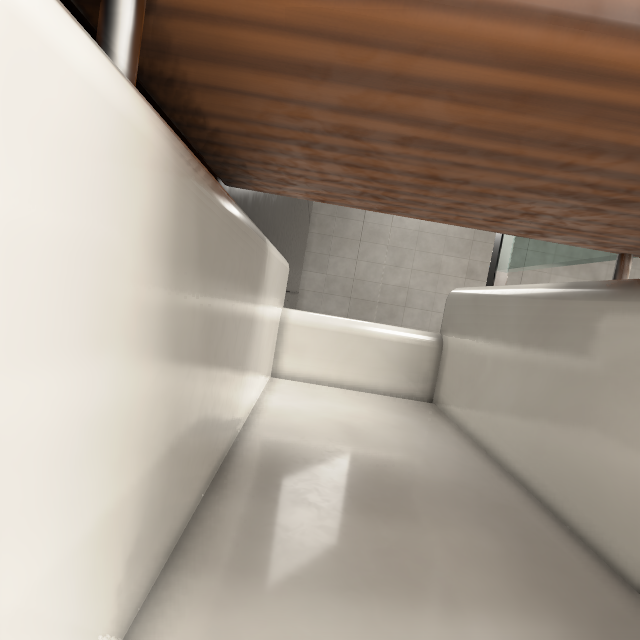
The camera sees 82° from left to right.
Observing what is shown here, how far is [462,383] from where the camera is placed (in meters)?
1.020

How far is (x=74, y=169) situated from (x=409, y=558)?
0.495 meters

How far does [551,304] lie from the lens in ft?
2.274

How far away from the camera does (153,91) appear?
1.160 ft

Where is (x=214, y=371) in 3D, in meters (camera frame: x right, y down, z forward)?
(-0.127, 0.062, 0.438)

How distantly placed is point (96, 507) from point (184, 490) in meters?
0.197

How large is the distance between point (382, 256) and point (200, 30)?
13.274 feet

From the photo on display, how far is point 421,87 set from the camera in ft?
0.908

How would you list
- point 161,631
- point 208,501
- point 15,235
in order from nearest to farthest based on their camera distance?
1. point 15,235
2. point 161,631
3. point 208,501

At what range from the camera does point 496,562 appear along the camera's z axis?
0.455 metres

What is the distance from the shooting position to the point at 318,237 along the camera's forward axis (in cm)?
416.2

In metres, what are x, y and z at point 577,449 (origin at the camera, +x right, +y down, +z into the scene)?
(0.404, 0.203, 0.572)

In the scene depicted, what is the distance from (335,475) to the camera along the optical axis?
0.608 meters

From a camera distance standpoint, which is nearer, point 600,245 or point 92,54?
point 92,54

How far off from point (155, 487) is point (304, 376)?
0.915m

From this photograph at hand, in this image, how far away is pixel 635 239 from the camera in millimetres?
573

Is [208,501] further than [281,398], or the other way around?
[281,398]

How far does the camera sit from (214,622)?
313 mm

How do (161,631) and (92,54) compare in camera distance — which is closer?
(92,54)

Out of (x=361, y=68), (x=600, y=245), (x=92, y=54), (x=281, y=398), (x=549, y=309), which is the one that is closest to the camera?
(x=92, y=54)

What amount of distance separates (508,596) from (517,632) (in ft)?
0.157

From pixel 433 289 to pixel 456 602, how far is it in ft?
13.332

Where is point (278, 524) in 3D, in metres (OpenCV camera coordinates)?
(-0.052, 0.257, 0.458)
